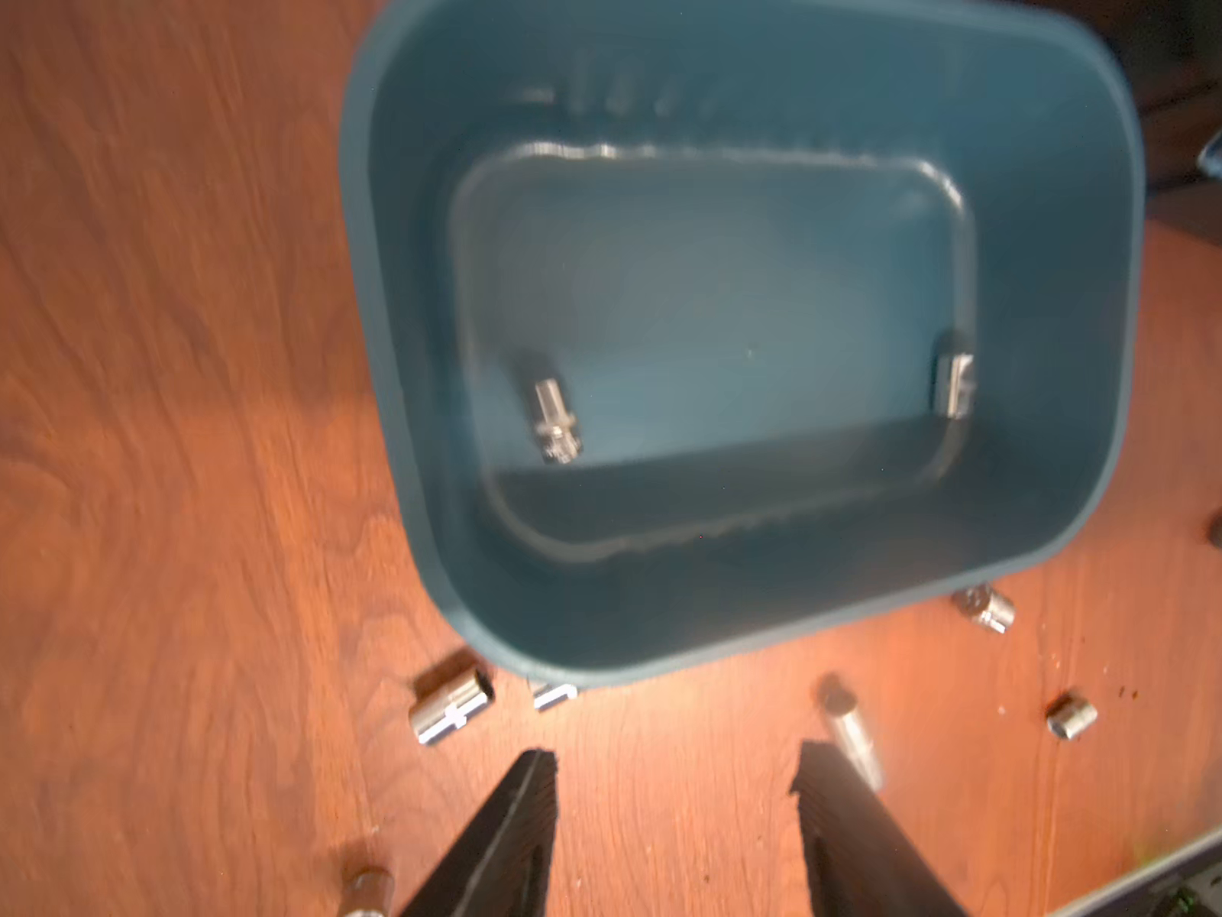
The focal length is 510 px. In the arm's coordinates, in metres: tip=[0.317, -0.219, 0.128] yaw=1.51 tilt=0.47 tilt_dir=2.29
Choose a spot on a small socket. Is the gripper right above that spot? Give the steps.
Small socket: at (441, 714)
Going straight down, the gripper lands at: (601, 592)
Offset right in the picture ≈ -0.053 m
Offset up in the picture ≈ -0.042 m
Picture right, in the arm's axes = (cos(yaw), sin(yaw)) = (cos(1.51), sin(1.51)) = (0.061, 0.998)
Picture up, in the arm's axes = (-sin(yaw), cos(yaw)) = (-0.998, 0.061)
Move = offset right · picture right + offset up · picture up = -0.053 · (0.061, 0.998) + (-0.042) · (-0.998, 0.061) = (0.039, -0.055) m
Goal = tip + move = (0.317, -0.219) + (0.039, -0.055) = (0.356, -0.274) m
Length of the move = √(0.039² + (-0.055)²) = 0.067 m
Lined up (within 0.02 m)? 0.067 ≥ 0.02, so no
